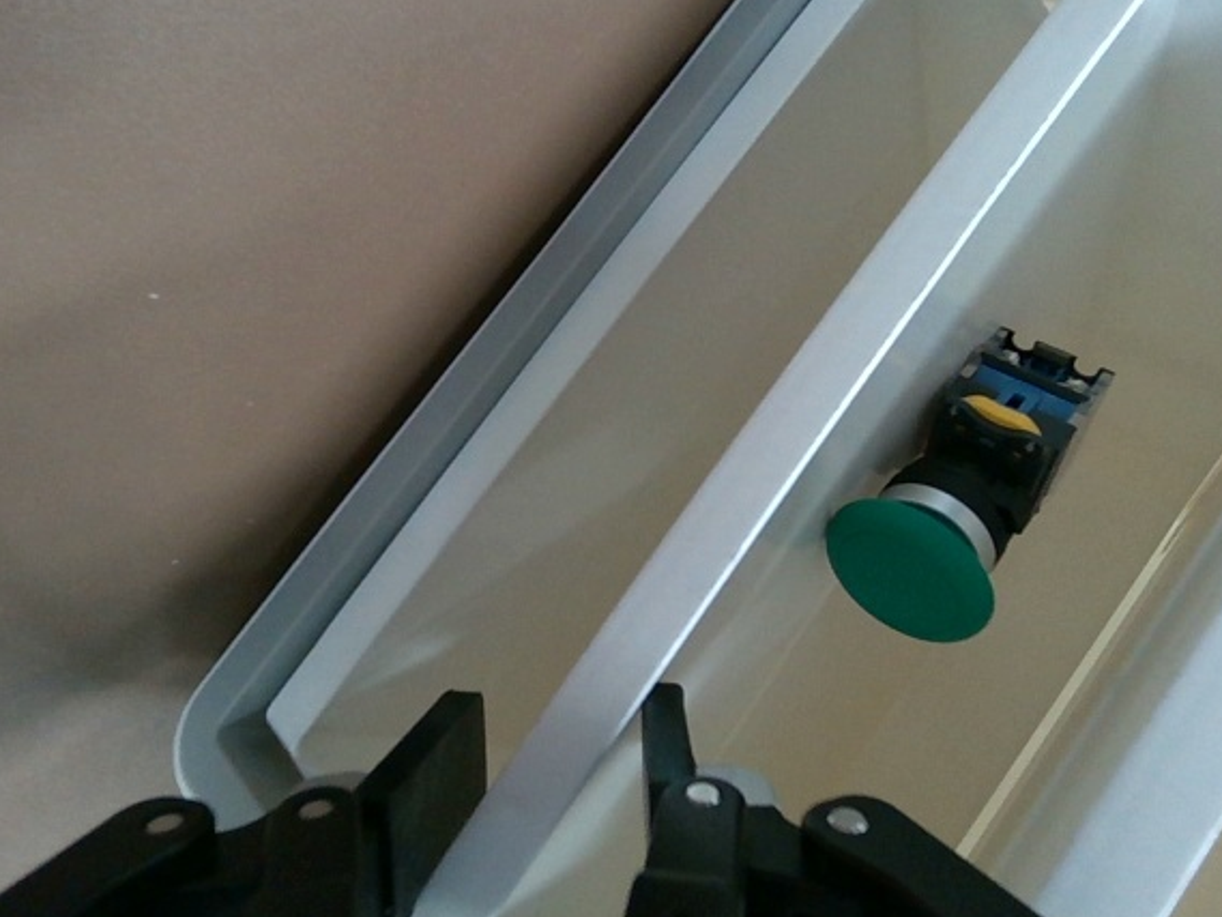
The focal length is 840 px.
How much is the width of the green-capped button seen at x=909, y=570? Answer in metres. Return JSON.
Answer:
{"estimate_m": 0.039}
